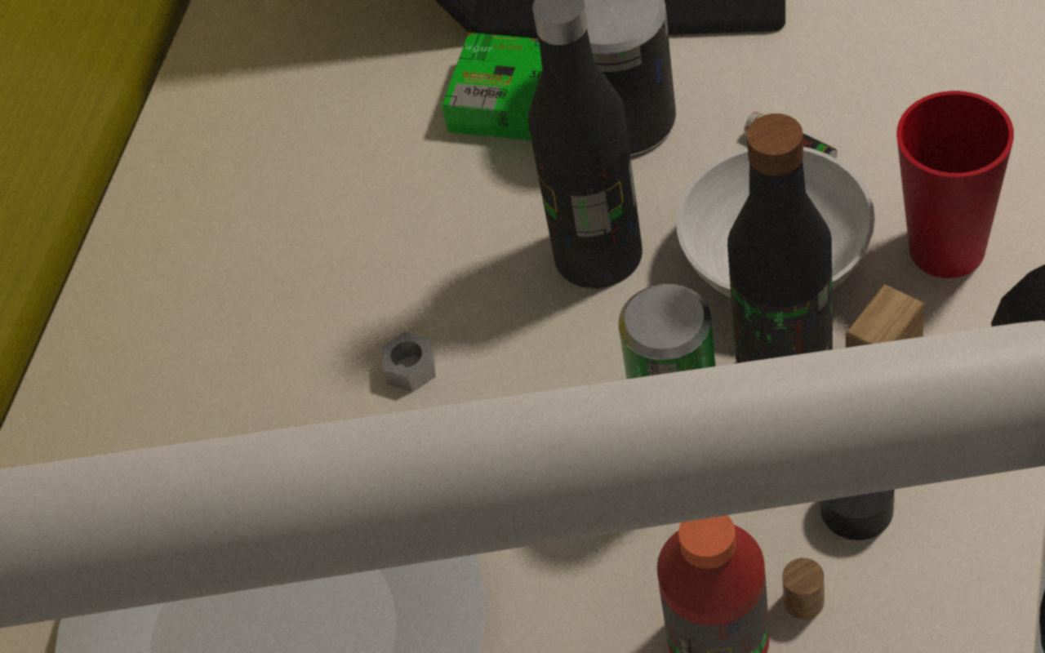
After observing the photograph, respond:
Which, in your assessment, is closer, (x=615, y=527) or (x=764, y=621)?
(x=615, y=527)

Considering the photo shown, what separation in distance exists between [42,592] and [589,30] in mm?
707

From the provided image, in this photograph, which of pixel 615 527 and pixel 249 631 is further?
pixel 249 631

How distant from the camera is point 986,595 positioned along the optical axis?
3.728ft

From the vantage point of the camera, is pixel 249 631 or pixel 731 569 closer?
pixel 731 569

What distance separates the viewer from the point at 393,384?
50.32 inches

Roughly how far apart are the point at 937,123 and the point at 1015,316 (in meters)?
0.484

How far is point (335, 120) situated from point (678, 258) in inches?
11.26

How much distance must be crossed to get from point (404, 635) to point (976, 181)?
43.6 cm

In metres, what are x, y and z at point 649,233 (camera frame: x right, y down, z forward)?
(0.086, -0.062, 1.328)

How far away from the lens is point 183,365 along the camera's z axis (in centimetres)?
131.3

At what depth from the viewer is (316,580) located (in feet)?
3.924

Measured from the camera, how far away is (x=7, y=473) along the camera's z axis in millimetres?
696

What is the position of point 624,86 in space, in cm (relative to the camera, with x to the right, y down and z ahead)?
(6.8, -16.0, 131.1)

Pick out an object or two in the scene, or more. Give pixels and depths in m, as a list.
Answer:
- box [493, 86]: 1.387 m

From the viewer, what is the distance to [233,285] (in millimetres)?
1349

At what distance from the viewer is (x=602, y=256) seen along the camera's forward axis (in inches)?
50.38

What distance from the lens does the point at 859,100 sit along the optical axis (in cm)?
137.4
